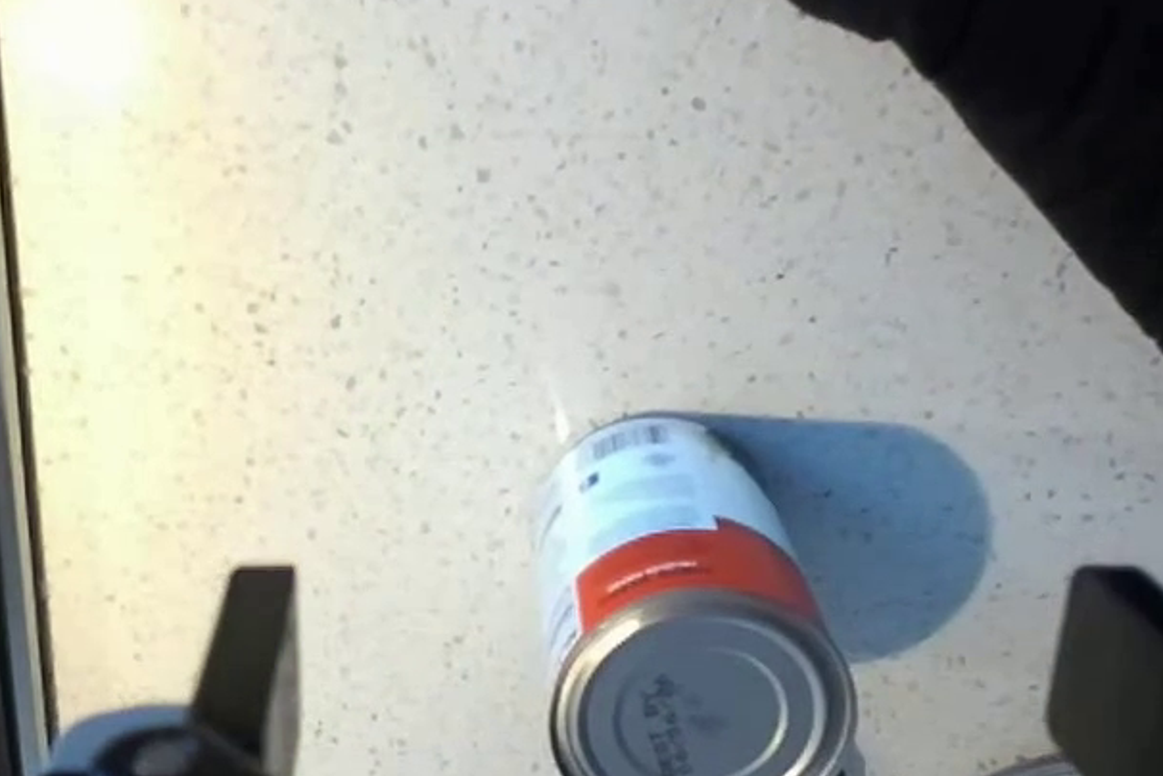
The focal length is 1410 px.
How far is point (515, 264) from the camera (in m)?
0.415
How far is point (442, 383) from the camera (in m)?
0.431
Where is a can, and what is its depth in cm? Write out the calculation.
Location: (699, 673)
Edges: (547, 641), (820, 617)
Size in pixels = sqrt((820 - 547)^2 + (641 - 617)^2) = 274 px
True size: about 6.6 cm
Depth = focal length * true size / size in pixels = 1410 * 6.6 / 274 = 34.0 cm
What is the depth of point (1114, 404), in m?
0.424
